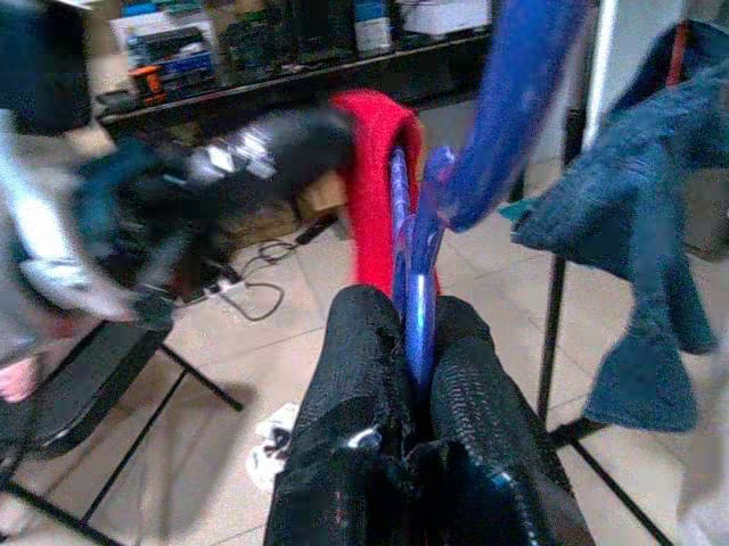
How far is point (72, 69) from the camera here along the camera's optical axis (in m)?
0.154

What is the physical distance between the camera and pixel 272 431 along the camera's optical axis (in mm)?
1096

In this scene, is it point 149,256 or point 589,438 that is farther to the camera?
point 589,438

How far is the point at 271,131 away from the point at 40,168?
7.9 centimetres

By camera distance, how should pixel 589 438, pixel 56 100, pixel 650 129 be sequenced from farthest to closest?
pixel 589 438
pixel 650 129
pixel 56 100

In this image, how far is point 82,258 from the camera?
0.159 metres

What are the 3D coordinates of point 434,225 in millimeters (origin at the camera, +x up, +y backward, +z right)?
(6, -69, 10)

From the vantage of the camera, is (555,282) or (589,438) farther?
(589,438)

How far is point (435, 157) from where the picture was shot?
6.4cm

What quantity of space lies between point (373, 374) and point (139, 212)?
0.134m

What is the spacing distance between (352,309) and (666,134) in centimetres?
44.6

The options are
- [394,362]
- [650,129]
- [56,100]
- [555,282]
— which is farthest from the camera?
[555,282]

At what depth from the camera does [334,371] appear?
6.6cm

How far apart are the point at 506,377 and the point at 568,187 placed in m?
0.475

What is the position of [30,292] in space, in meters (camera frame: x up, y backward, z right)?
(-0.009, -0.169, -0.122)

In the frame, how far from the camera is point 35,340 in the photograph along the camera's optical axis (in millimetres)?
178

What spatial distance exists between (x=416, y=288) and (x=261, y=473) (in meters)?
1.072

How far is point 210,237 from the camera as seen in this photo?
17.8 cm

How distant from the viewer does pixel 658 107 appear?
1.359 feet

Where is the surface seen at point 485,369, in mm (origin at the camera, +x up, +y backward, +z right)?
(-15, -68, 18)

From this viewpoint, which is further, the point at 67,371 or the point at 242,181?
the point at 67,371

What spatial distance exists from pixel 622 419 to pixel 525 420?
1.634 feet

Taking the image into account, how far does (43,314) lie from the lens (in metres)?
0.174
